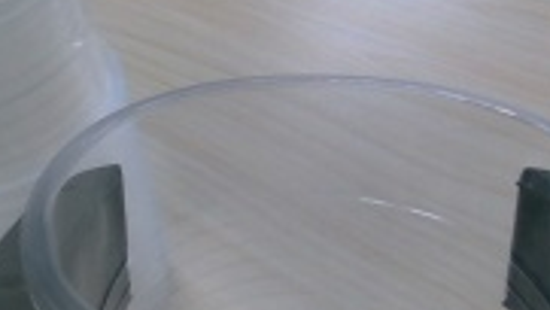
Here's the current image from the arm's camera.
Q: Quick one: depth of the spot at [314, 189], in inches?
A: The spot at [314, 189] appears at a camera distance of 6.5 inches.
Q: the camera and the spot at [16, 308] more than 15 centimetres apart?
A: No.
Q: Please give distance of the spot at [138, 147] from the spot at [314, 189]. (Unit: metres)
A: Going straight from the spot at [138, 147] to the spot at [314, 189] covers 0.050 metres.
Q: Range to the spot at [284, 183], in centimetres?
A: Measured from the camera, the spot at [284, 183] is 16.5 centimetres away.
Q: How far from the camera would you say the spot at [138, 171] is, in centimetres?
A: Relative to the camera, the spot at [138, 171] sits at a depth of 13.6 centimetres.
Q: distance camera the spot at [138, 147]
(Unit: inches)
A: The spot at [138, 147] is at a depth of 5.3 inches.
